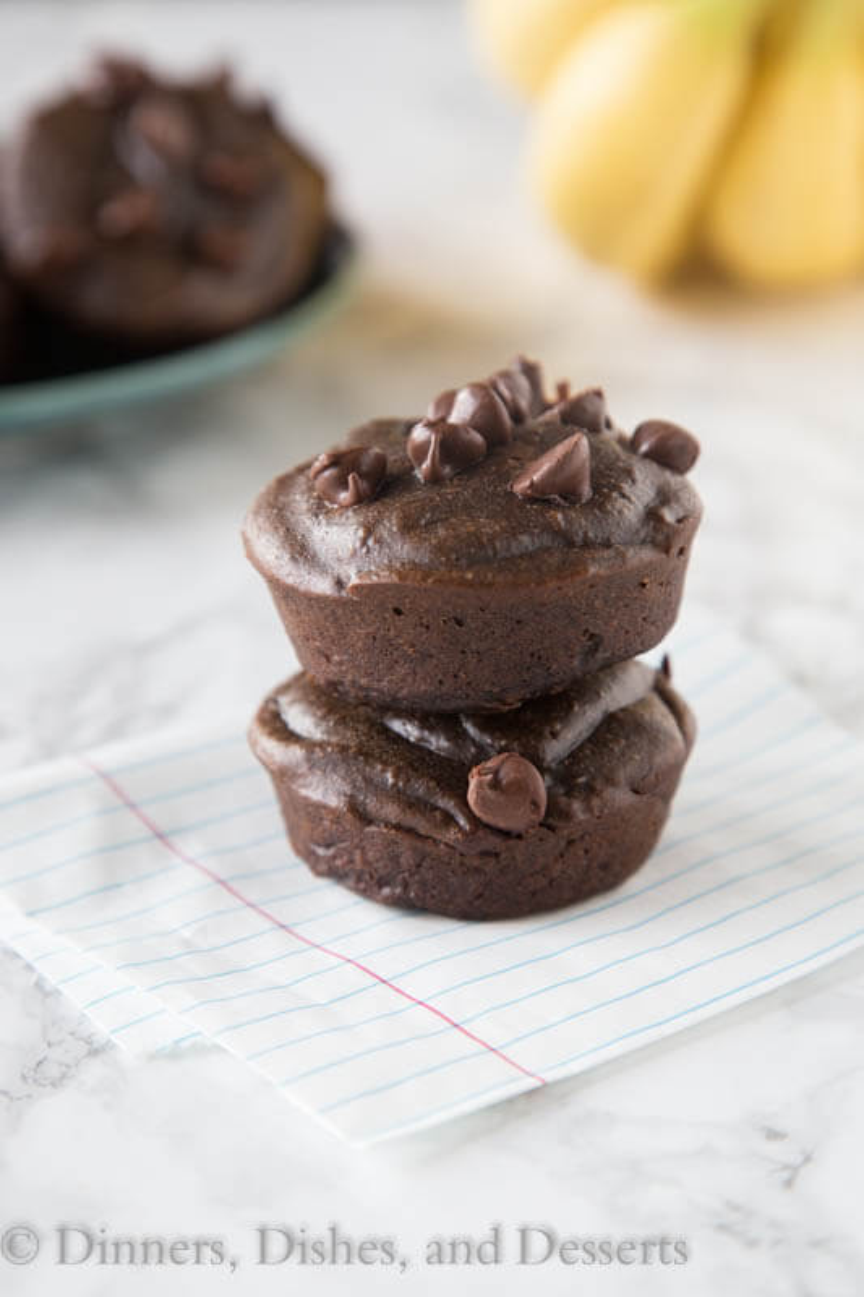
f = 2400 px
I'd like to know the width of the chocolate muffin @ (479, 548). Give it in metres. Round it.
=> approx. 0.07m
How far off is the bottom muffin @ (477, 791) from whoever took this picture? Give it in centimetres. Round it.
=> approx. 36cm
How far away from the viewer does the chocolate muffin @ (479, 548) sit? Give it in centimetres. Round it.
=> approx. 35cm
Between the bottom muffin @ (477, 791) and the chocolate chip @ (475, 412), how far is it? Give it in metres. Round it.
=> approx. 0.06m
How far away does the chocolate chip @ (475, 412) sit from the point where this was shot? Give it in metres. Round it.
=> approx. 0.36m
